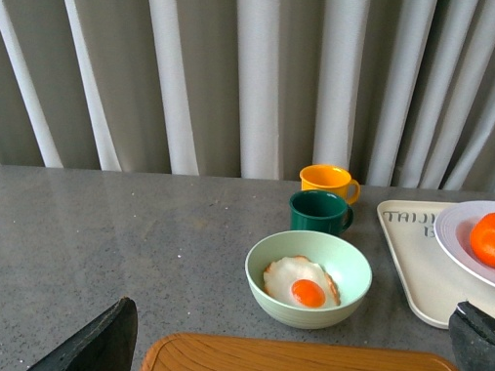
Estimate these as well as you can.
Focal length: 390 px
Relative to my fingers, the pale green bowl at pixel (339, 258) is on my right.
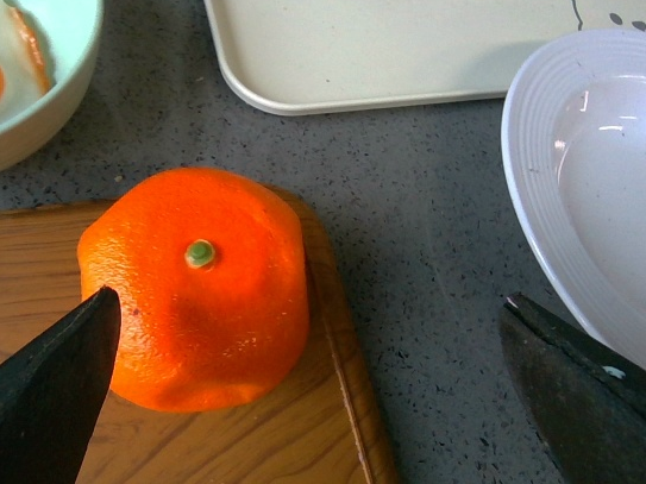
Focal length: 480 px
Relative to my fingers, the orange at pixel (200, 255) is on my left.
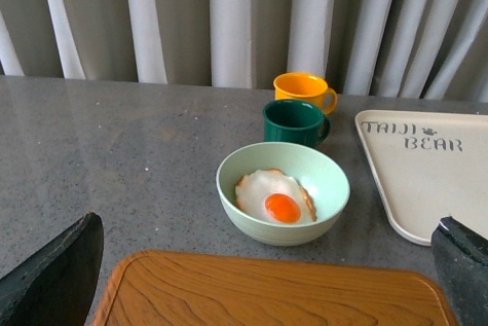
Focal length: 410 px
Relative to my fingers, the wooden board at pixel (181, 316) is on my left.
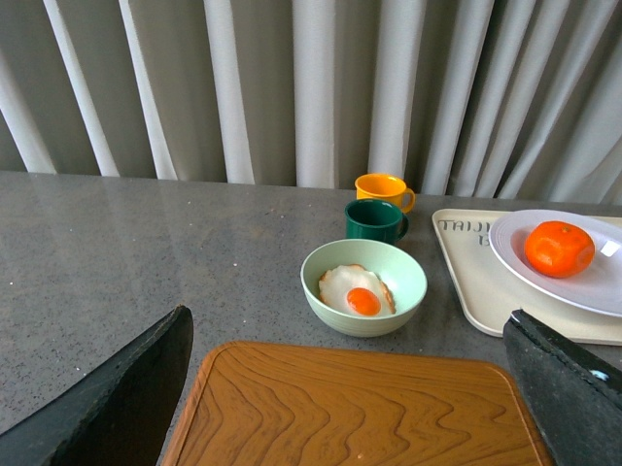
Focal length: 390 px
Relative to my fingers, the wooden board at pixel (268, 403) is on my left.
